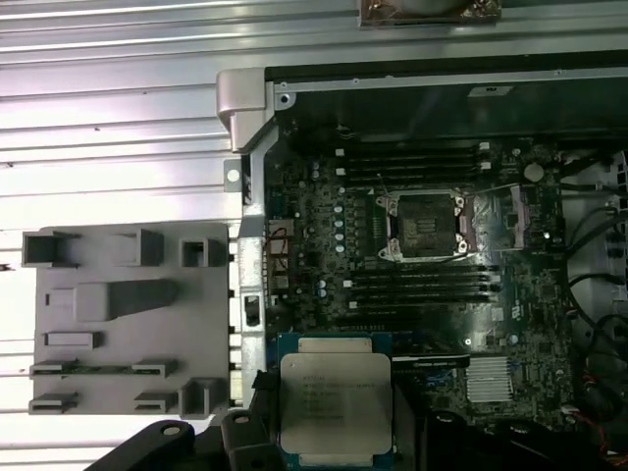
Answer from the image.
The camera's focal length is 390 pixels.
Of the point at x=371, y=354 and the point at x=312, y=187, the point at x=371, y=354 is higher.
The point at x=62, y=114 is 0 centimeters above the table.
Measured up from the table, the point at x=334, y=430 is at 28 centimeters.
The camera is 43 centimeters above the table.
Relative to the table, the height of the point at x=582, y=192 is 0 centimeters.
